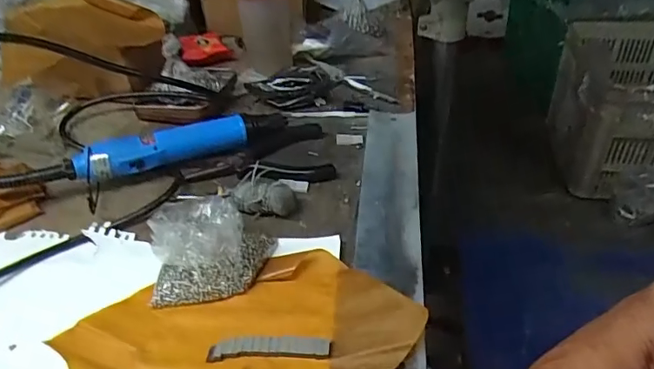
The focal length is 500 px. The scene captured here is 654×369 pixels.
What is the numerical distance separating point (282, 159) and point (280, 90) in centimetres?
13.8

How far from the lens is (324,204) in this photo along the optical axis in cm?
46.0

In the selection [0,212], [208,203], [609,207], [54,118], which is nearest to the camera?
[208,203]

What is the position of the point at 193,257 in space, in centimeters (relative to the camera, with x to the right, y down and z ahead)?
(-9.7, 5.3, 36.4)

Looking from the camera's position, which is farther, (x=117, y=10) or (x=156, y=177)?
(x=117, y=10)

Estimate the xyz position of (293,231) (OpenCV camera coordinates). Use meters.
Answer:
(-0.029, 0.041, 0.437)

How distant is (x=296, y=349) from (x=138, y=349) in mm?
109

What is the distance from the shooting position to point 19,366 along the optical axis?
322 millimetres

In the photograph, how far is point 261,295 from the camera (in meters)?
0.372

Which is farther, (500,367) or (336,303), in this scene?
(500,367)

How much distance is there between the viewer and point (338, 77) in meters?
0.685

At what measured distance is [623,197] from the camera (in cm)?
138.3

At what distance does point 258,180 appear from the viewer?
17.89 inches

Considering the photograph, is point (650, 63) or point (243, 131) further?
point (650, 63)

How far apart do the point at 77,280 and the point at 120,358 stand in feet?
0.328

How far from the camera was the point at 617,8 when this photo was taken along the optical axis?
1.803m

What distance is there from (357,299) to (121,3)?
1.864 feet

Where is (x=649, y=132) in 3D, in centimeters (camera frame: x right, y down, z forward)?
(85.7, -13.8, 133.4)

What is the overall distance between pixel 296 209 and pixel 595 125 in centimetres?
123.5

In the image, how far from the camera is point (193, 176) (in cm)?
50.2

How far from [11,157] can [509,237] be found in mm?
1036

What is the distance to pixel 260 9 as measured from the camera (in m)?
0.695

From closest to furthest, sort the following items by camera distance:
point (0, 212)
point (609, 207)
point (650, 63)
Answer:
1. point (0, 212)
2. point (609, 207)
3. point (650, 63)
